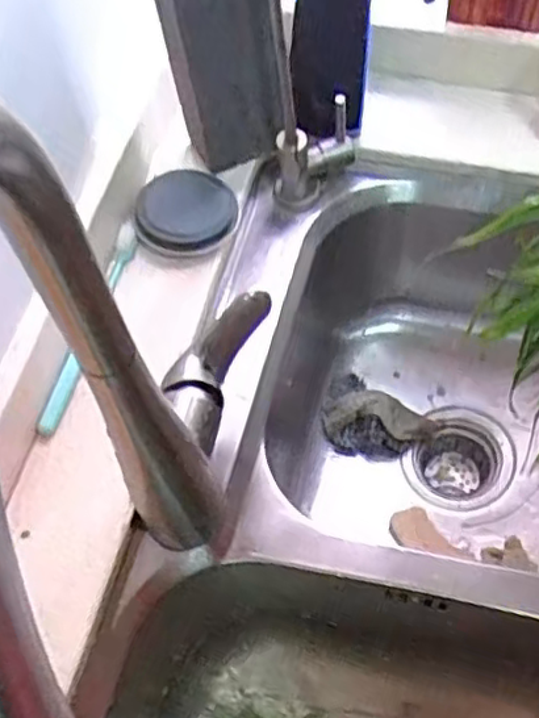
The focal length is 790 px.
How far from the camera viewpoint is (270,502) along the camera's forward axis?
0.585 metres

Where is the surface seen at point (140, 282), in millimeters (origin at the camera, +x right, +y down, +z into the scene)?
(-103, -59, 661)

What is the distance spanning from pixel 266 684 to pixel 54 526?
252mm

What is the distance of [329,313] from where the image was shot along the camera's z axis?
0.842 metres

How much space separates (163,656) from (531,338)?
0.381 m

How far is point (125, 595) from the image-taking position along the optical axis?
0.542m

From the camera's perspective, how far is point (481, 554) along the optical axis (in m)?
0.708

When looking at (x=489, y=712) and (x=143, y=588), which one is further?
(x=489, y=712)

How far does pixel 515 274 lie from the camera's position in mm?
563

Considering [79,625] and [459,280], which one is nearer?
[79,625]

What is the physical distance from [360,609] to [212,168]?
39.8cm

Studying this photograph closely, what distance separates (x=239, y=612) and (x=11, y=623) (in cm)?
51.2

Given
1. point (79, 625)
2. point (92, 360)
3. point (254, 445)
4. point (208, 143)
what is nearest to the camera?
point (92, 360)

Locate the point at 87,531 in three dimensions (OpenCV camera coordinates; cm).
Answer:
(-12.4, 11.9, 54.5)

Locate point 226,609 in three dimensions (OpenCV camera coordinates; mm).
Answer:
(-36, 210, 648)

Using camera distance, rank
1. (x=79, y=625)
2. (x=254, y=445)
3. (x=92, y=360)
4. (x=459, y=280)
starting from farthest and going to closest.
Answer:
1. (x=459, y=280)
2. (x=254, y=445)
3. (x=79, y=625)
4. (x=92, y=360)

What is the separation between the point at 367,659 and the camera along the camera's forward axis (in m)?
0.644

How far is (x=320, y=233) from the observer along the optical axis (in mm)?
731

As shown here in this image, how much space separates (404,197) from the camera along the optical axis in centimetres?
72.2

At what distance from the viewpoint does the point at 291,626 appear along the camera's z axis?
25.78 inches

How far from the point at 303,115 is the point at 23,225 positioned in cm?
48.0

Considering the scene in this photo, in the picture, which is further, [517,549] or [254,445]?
[517,549]

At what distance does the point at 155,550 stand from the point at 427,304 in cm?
40.9
